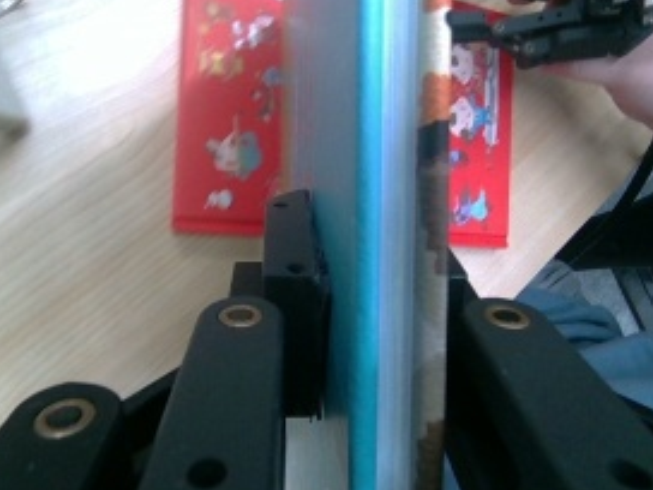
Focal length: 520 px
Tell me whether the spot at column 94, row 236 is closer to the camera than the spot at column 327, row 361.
No
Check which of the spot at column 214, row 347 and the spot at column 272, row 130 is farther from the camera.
spot at column 272, row 130
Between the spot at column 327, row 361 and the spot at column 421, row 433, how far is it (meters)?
0.022
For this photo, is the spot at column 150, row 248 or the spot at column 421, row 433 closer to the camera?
spot at column 421, row 433
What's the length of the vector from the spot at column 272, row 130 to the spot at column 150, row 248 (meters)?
0.100
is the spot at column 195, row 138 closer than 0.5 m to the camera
Yes
